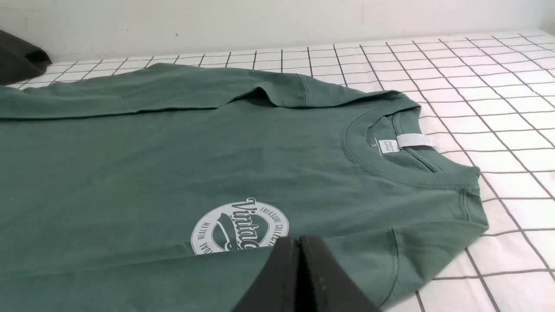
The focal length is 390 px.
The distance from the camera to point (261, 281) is 88 millimetres.
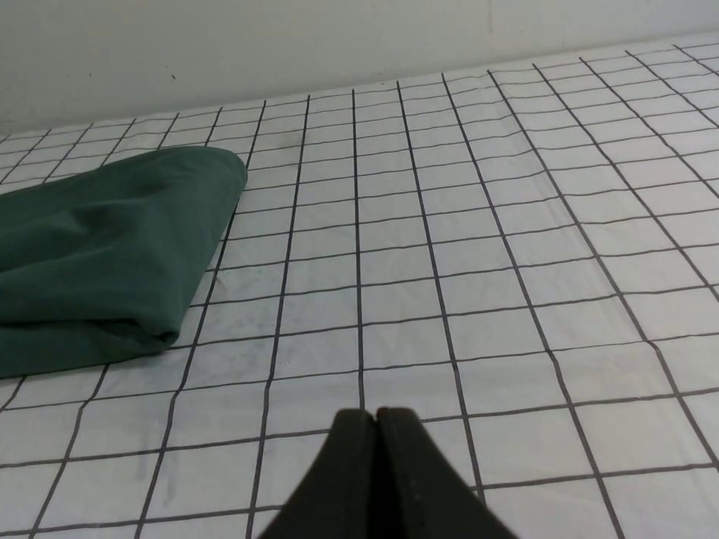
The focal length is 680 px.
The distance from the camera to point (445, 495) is 84 millimetres.
